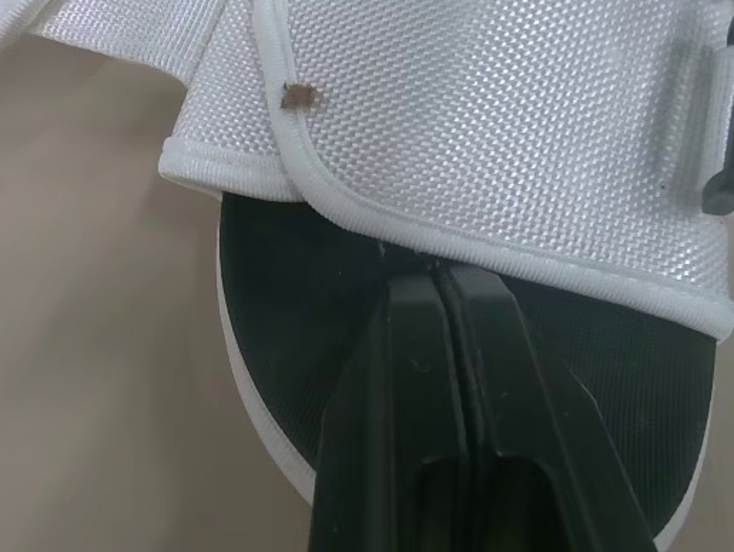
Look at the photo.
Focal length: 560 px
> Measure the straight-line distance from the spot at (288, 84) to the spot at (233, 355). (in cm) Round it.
5 centimeters
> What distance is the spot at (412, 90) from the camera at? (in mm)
98 millimeters
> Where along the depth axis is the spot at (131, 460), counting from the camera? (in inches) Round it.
4 inches
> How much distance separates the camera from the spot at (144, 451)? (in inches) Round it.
4 inches
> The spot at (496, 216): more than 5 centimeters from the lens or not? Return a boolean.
true
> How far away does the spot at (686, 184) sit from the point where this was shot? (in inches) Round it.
4 inches
